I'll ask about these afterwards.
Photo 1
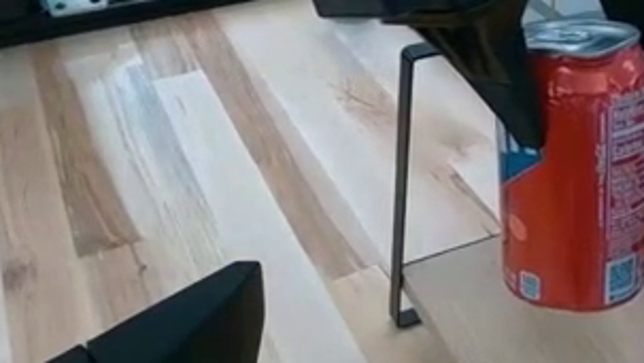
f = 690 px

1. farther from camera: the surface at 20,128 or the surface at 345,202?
The surface at 20,128
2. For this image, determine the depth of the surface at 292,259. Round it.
Roughly 45 centimeters
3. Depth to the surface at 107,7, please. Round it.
Roughly 68 centimeters
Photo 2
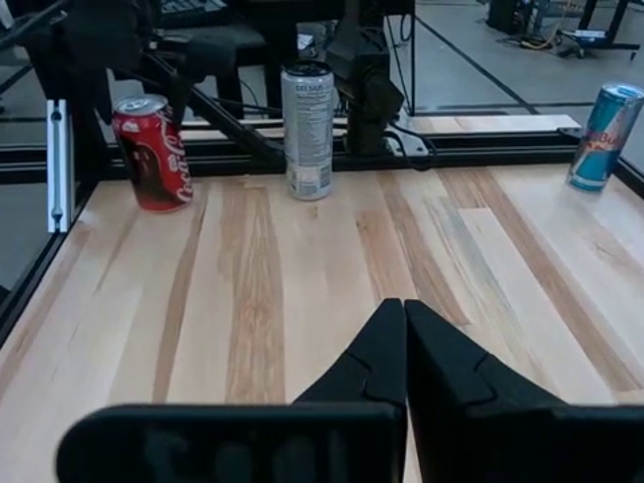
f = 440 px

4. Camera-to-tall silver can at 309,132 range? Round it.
Roughly 50 centimeters
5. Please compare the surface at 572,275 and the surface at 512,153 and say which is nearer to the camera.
The surface at 572,275
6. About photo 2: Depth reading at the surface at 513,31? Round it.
Roughly 448 centimeters
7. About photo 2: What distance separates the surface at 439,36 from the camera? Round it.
Roughly 434 centimeters
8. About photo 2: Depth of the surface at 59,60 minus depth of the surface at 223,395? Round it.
Roughly 16 centimeters
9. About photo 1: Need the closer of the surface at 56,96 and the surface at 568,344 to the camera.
The surface at 568,344
